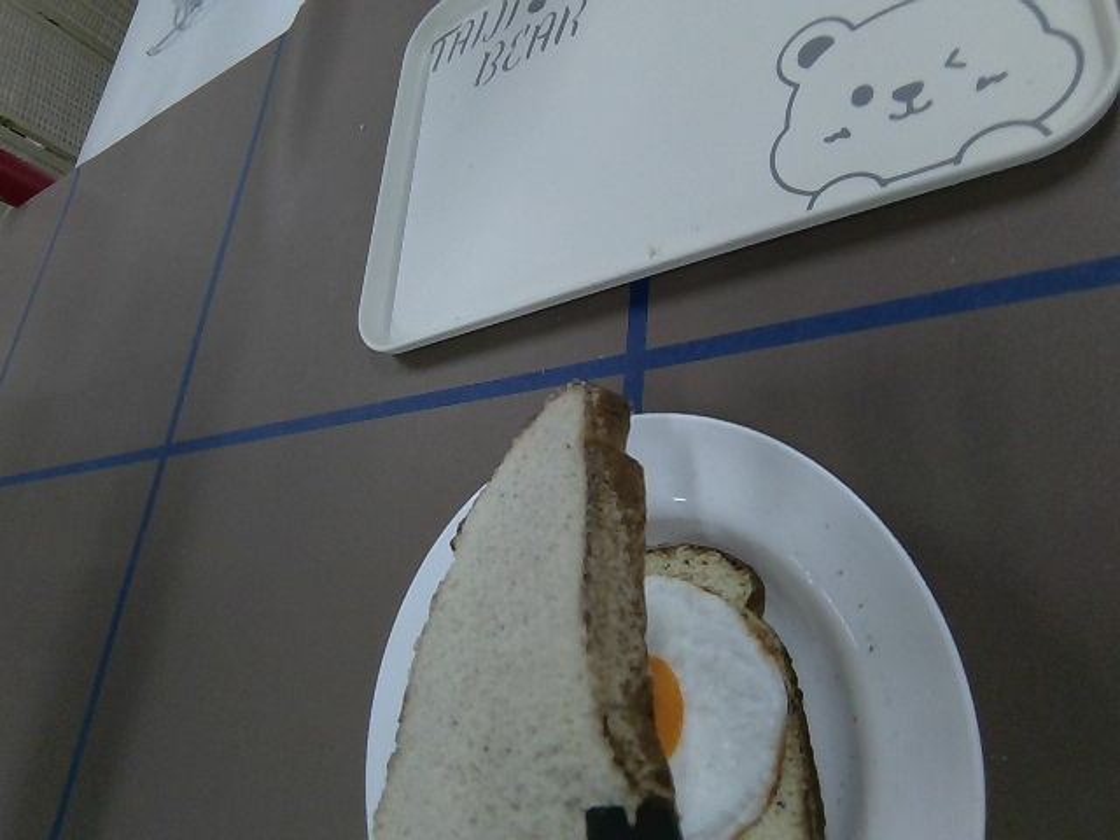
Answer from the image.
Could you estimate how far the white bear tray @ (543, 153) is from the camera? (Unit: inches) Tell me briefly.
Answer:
From the viewpoint of this photo, the white bear tray @ (543, 153) is 17.5in away.
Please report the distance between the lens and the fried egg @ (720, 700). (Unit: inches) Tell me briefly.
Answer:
From where the picture was taken, the fried egg @ (720, 700) is about 9.7in away.
